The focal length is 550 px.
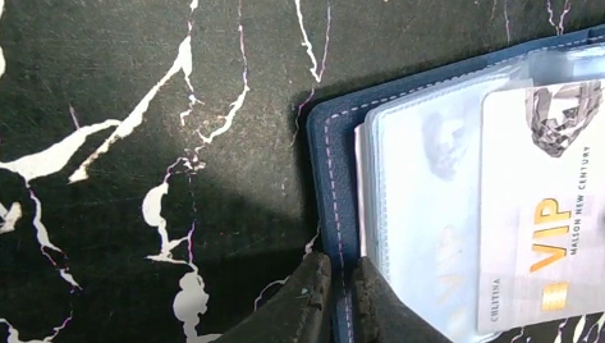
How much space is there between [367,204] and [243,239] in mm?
33

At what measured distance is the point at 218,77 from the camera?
121 millimetres

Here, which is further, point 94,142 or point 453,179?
point 453,179

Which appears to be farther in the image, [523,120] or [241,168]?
[523,120]

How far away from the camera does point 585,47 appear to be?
6.21 inches

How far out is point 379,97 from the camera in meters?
0.14

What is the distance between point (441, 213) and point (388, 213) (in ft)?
0.06

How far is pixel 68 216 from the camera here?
0.376ft

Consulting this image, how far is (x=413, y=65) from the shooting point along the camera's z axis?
14.6cm

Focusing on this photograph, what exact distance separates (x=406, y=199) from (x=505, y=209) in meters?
0.04

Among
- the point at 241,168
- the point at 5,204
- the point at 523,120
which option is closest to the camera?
the point at 5,204

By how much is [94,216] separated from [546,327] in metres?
0.18

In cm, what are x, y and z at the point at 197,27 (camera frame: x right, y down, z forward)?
(-2.1, -2.9, 11.6)

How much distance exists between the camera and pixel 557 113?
154 millimetres

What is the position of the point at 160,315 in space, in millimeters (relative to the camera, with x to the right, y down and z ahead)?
(-33, 34, 131)

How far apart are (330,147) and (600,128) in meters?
0.09

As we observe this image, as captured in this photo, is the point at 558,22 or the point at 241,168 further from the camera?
the point at 558,22

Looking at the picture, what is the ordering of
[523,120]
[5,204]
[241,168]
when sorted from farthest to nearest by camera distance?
[523,120] → [241,168] → [5,204]

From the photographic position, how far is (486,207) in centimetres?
16.0

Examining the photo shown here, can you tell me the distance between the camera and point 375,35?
0.451ft

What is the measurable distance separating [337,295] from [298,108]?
0.176 ft

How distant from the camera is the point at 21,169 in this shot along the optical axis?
0.11 meters

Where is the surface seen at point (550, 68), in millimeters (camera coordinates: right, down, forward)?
(71, -29, 154)
